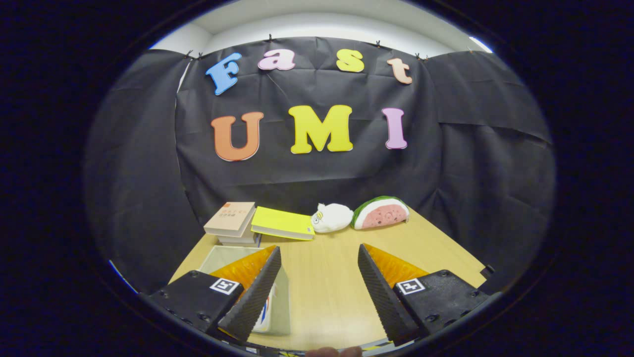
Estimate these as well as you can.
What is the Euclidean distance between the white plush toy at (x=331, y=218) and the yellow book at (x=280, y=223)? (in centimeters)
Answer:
21 cm
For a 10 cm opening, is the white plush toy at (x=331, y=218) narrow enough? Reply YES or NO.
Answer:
NO
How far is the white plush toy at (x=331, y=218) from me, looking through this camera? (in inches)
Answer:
26 in
